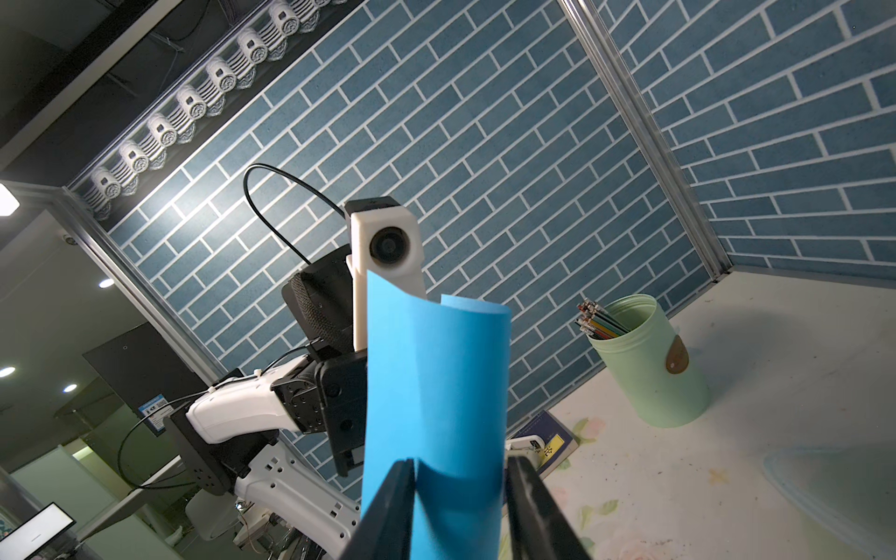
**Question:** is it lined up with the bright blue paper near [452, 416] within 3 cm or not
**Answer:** Yes

